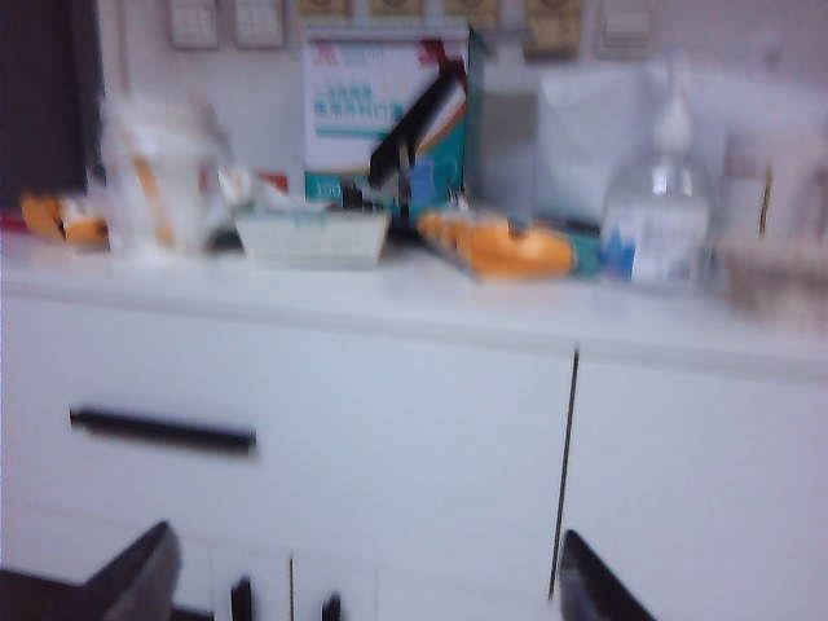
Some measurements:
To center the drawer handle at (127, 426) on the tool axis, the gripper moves 220 millimetres to the left and 229 millimetres down.
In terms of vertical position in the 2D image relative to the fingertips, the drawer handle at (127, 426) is further up.
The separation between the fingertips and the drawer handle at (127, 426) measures 417 millimetres.
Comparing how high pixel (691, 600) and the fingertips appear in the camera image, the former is lower.
